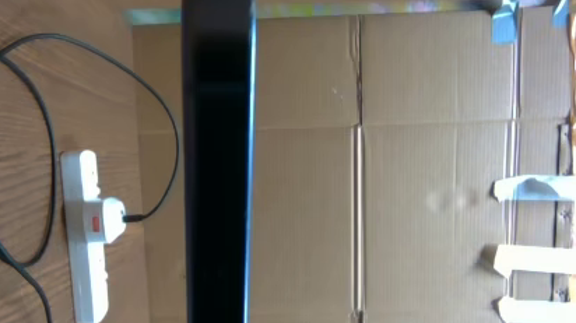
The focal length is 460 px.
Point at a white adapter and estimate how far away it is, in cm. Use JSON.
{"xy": [92, 214], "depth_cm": 50.8}
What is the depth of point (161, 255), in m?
0.94
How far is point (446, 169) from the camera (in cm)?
90.9
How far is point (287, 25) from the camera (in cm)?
88.1
